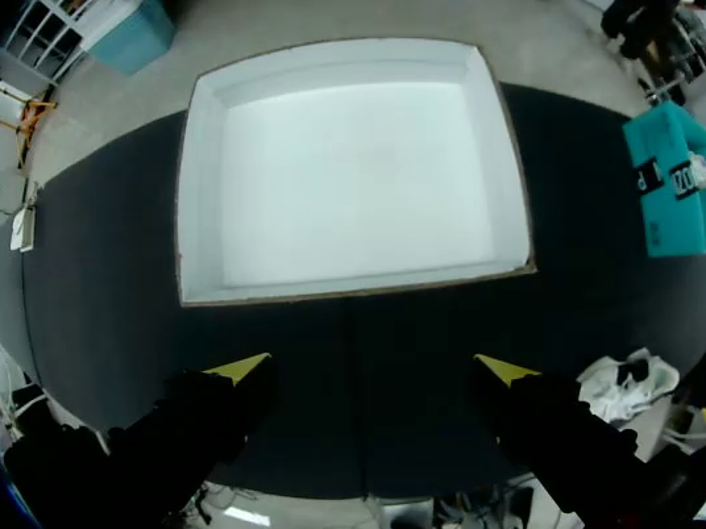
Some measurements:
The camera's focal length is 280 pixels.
Prompt: From this vantage point, how far off is the spot at (514, 241) (centimetres)? Tell me briefly.
Response: Looks like 27.4 cm.

Prompt: i need the depth for the spot at (293, 40)
Report lengths in centimetres. Tell me briefly.
Response: Approximately 41.6 cm.

Prompt: How far from the camera would you say the spot at (466, 420) is (centimetres)? Answer in a sentence.
Response: It's about 34.1 cm away.

Prompt: Please report the distance between the lens and the spot at (509, 120). Report lengths in centimetres. Answer in a sentence.
Response: I'd say 24.3 cm.

Prompt: From the camera, how far is the spot at (254, 312) (centimetres)? Tell me briefly.
Response: 35.8 cm or so.

Prompt: So how far is the spot at (293, 40) from the spot at (254, 312) (centimetres)? Answer in a sentence.
Response: It's about 51.6 cm.

Prompt: Determine whether the spot at (289, 96) is positioned at a distance of less than 60 cm from the camera. Write 1 for yes and 0 for no.
Response: 1

Prompt: Looking at this photo, what's the depth of the spot at (315, 490) (centimetres)? Answer in a sentence.
Response: I'd estimate 35.7 cm.

